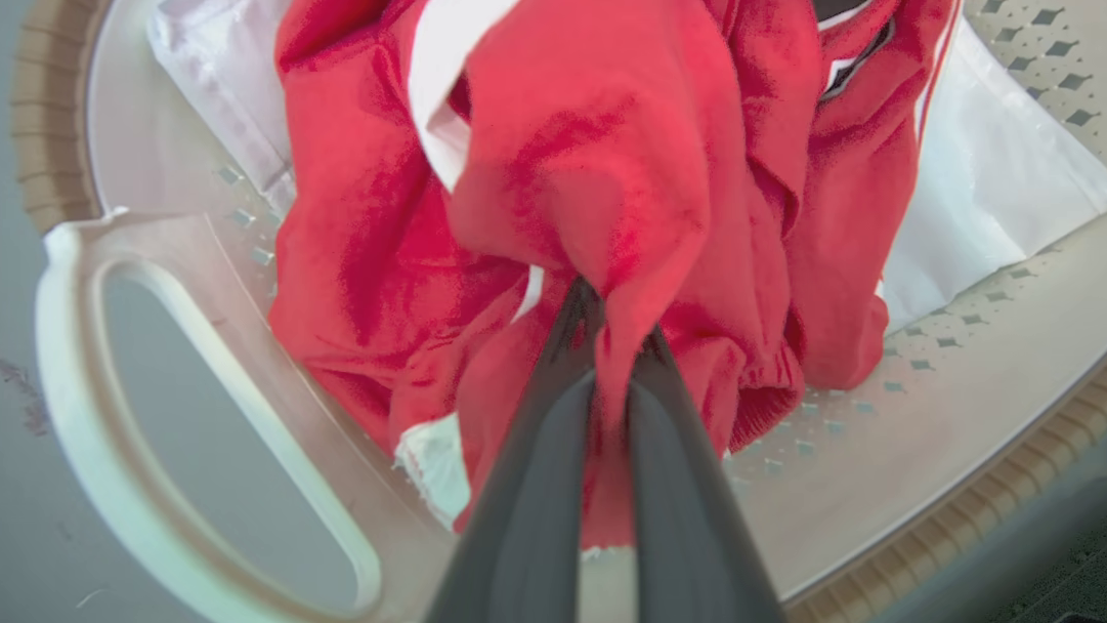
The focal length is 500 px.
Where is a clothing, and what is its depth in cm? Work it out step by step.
Pixel: (758, 177)
Edges: (283, 226), (896, 226)
Size in pixels = 896 - 283 = 613 px
True size ≈ 17.0 cm
Depth = focal length · true size / size in pixels = 500 · 17.0 / 613 = 13.9 cm
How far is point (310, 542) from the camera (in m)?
0.11
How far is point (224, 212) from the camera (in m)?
0.14
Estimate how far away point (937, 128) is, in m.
0.19
